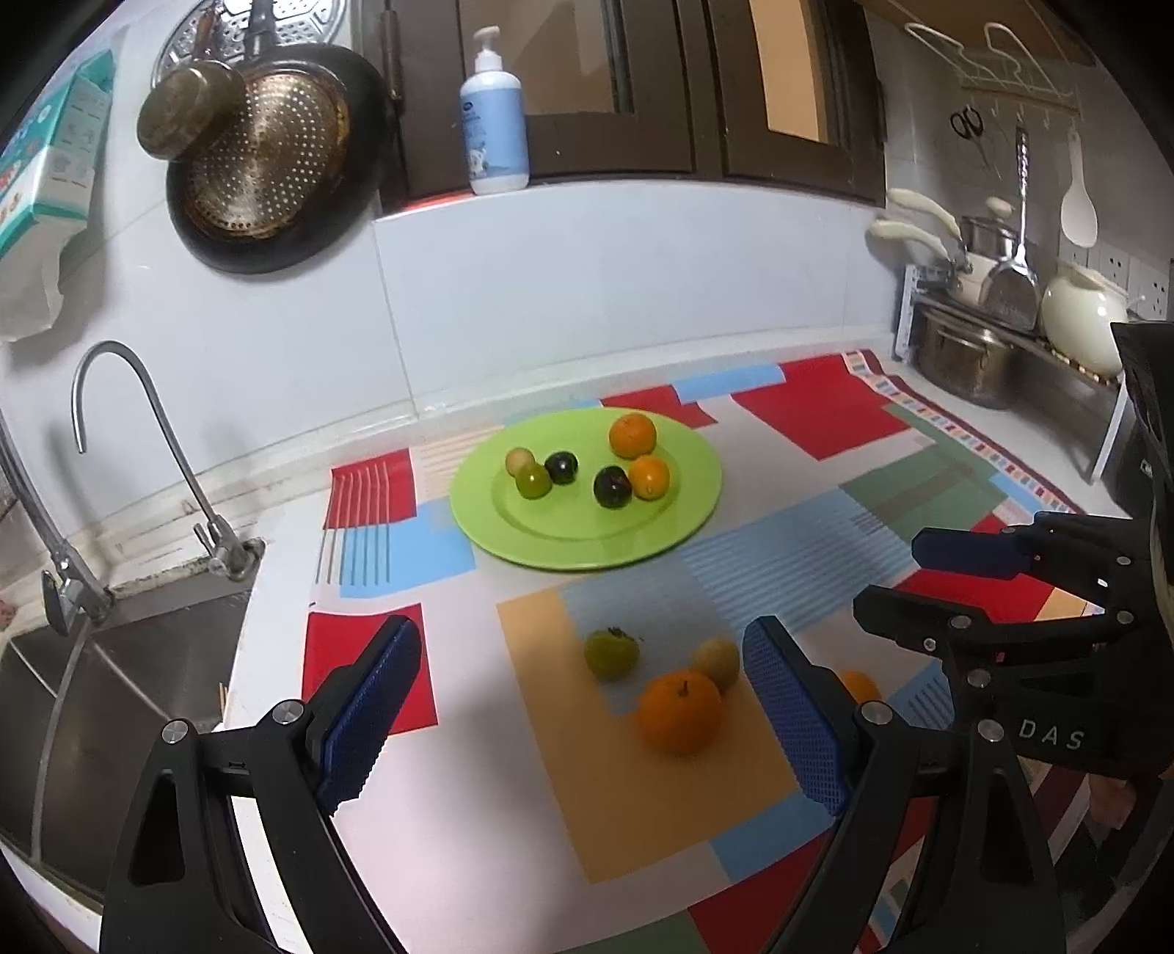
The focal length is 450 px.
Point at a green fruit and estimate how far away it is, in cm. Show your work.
Location: (610, 654)
Edge pixels: (585, 661), (639, 648)
Span in the image = √((639 - 585)² + (661 - 648)²) = 56 px
Real span ≈ 2.9 cm
Distance from the camera = focal length · real span / span in the image = 450 · 2.9 / 56 = 23.3 cm
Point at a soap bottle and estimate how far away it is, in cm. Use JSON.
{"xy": [494, 118], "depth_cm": 29.4}
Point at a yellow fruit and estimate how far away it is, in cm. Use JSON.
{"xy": [717, 663], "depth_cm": 20.6}
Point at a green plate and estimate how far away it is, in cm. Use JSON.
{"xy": [588, 547], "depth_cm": 29.8}
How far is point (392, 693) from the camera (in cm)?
9.1
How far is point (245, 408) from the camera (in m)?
0.358
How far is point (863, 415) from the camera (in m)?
0.438
